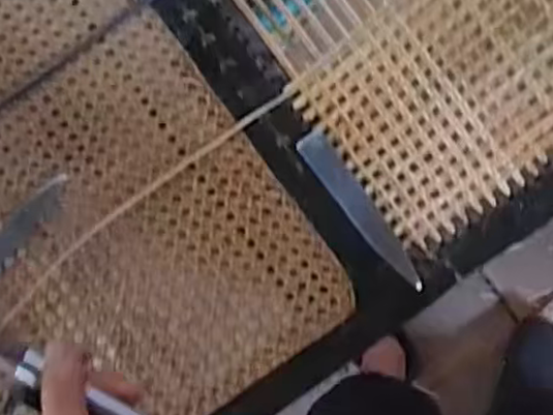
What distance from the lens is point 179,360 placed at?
0.559 m

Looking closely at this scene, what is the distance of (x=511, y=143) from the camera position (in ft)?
1.732

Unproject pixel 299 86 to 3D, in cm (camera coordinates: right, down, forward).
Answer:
(1.8, -9.5, 56.9)

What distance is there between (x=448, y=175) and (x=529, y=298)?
0.815 meters

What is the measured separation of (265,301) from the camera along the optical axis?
562mm

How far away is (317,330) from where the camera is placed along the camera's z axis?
557mm

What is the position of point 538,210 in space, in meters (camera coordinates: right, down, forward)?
(0.197, 0.002, 0.540)

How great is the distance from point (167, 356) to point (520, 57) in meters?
0.342

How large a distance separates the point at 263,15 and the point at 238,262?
0.644ft

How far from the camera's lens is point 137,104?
577 millimetres

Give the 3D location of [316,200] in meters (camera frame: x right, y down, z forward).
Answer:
(0.032, -0.006, 0.566)

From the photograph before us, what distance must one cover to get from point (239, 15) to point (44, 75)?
0.533 ft

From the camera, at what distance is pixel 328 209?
56.5cm

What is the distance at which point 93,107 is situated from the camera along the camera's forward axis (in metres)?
0.580

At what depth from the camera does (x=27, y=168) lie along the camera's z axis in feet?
1.888

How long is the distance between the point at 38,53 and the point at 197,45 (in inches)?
5.05

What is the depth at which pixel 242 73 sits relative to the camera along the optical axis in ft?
1.897
